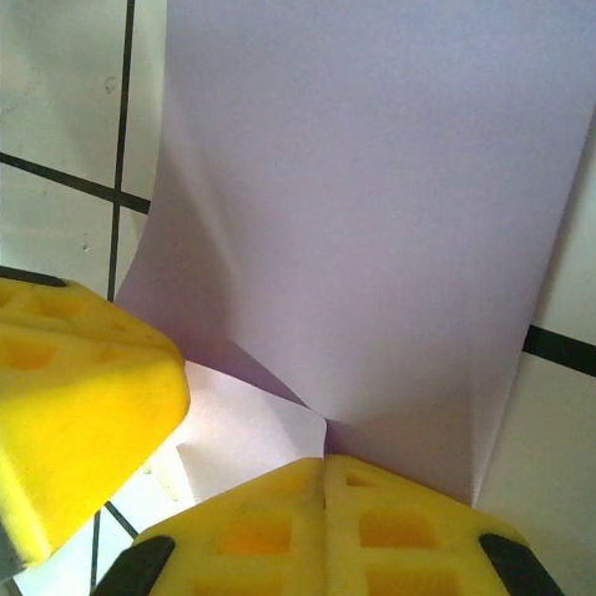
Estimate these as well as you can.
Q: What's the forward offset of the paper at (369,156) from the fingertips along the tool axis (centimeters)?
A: 1.8 cm
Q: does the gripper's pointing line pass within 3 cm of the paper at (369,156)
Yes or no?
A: No
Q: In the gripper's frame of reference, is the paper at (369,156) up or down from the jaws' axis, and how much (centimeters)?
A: Up: 5.7 cm
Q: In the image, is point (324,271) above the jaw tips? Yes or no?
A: Yes
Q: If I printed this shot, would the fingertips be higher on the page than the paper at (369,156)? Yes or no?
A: No
